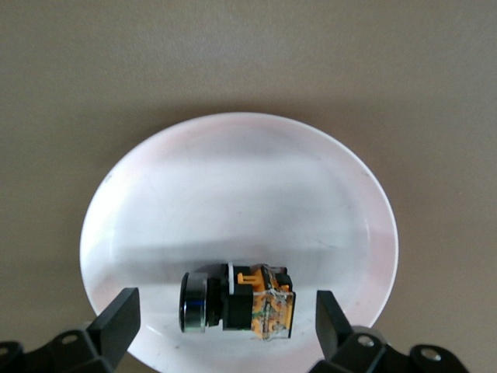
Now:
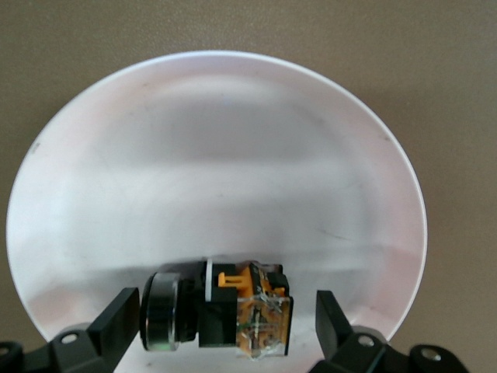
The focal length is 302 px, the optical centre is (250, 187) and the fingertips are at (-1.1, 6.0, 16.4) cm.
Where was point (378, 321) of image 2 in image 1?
[362, 314]
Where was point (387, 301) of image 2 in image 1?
[369, 298]
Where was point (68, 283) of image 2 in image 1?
[118, 278]
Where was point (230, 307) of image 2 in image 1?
[247, 299]
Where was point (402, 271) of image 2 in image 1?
[380, 274]
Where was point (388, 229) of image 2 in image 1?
[369, 241]
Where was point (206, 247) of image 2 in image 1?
[227, 252]
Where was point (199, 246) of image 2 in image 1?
[222, 251]
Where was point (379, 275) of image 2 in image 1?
[362, 277]
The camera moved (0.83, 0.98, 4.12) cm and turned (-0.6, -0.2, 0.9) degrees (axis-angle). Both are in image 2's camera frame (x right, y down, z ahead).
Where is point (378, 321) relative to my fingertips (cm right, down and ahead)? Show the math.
Same point in image 1: (362, 314)
Lens distortion: small, but there's too little parallax to triangulate reliably
Estimated depth ≈ 15.5 cm
Right of the camera = (x - centre x) * depth / focal length = (378 - 250) * 15.5 / 302 = 6.6 cm
Down from the camera = (y - centre y) * depth / focal length = (321 - 187) * 15.5 / 302 = 6.9 cm
Offset = (right, down, depth) - fingertips = (6.6, 6.9, 15.5) - (-1.1, 6.0, 16.4) = (7.7, 0.9, -0.9) cm
Is that point where the fingertips would close? no
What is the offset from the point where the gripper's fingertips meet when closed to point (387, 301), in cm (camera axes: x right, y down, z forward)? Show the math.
Same point in image 1: (369, 298)
Lens distortion: small
Without the rotation = (369, 298) rotated by (0.6, 0.2, -0.9) degrees = (371, 293)
Shift in x = 371 - 387 = -16 px
Pixels from centre = 371 - 250 = 121 px
Depth = (focal length * move right - pixels from centre * move ahead) / shift = (302 * 0.83 - 121 * 4.12) / (-16) = (250.66 - 498.52) / (-16) = -247.86 / (-16) = 15.5 cm
Right of the camera = (x - centre x) * depth / focal length = (387 - 250) * 15.5 / 302 = 7.0 cm
Down from the camera = (y - centre y) * depth / focal length = (301 - 187) * 15.5 / 302 = 5.9 cm
Offset = (right, down, depth) - fingertips = (7.0, 5.9, 15.5) - (-1.1, 6.0, 16.4) = (8.1, -0.1, -0.9) cm
Is that point where the fingertips would close? no
